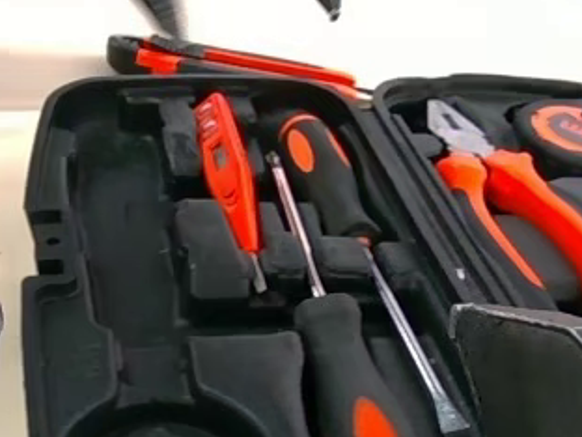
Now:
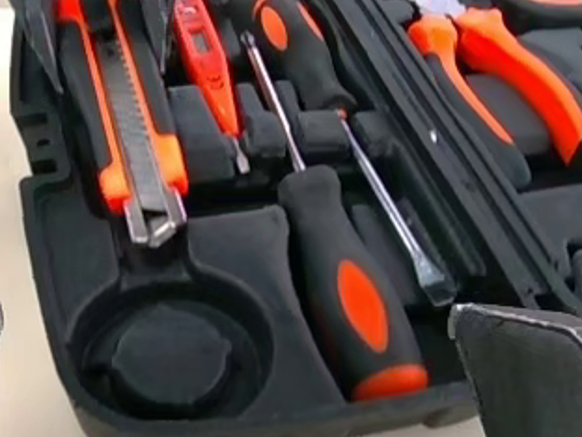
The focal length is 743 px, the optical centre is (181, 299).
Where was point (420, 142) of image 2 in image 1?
[446, 278]
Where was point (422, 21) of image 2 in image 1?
[450, 158]
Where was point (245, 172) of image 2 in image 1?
[261, 292]
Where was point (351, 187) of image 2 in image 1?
[372, 319]
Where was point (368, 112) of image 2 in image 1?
[393, 243]
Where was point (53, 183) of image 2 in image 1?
[57, 286]
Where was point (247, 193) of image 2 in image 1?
[261, 315]
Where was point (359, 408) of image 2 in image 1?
out of view
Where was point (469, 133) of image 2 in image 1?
[497, 273]
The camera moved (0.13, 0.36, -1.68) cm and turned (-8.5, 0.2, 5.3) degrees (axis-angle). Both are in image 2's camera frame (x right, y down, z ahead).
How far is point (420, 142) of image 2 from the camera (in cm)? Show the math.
Same point in image 1: (446, 278)
Lens distortion: small
With the camera's turn undone = (446, 278) rotated by (8.5, -0.2, -5.3) degrees = (440, 142)
Disparity in x = 440 - 420 = 20 px
Pixels from centre = 440 - 181 = 259 px
Depth = (focal length * move right - pixels from centre * move ahead) / disparity = (743 * 0.13 - 259 * (-1.68)) / 20 = (96.59 - (-435.12)) / 20 = 531.71 / 20 = 26.6 cm
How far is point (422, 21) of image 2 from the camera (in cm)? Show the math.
Same point in image 1: (450, 158)
Lens distortion: small
With the camera's turn undone = (450, 158) rotated by (8.5, -0.2, -5.3) degrees = (439, 14)
Disparity in x = 439 - 422 = 17 px
Pixels from centre = 439 - 181 = 258 px
Depth = (focal length * move right - pixels from centre * move ahead) / disparity = (743 * 0.13 - 258 * (-1.68)) / 17 = (96.59 - (-433.44)) / 17 = 530.03 / 17 = 31.2 cm
